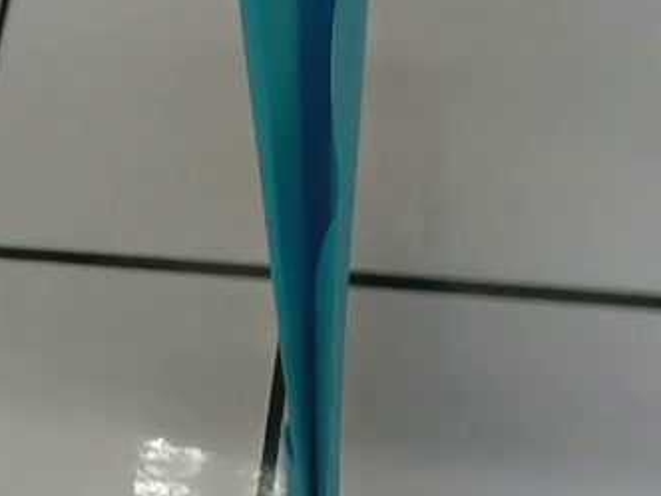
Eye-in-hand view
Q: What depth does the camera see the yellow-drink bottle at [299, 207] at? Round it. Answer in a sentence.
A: I don't see any yellow-drink bottle in this image.
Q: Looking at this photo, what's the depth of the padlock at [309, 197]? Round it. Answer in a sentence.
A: There isn't a padlock in this view.
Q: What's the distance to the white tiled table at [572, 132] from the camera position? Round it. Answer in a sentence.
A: The scene depth at the white tiled table at [572, 132] is 19 cm.
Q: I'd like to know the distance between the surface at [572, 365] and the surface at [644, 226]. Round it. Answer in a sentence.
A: In the real scene, the surface at [572, 365] and the surface at [644, 226] are separated by 4 cm, point to point.
